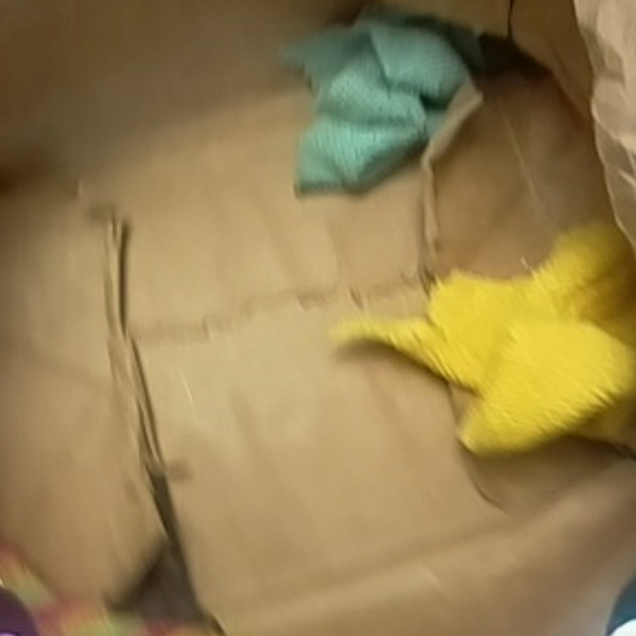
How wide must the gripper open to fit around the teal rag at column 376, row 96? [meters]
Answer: 0.048
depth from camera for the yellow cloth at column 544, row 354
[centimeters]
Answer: 19.8
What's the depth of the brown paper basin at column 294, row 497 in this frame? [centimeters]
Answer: 24.0
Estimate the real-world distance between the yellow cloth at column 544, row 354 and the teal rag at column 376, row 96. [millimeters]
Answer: 103
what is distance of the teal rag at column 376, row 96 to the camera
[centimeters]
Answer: 23.6
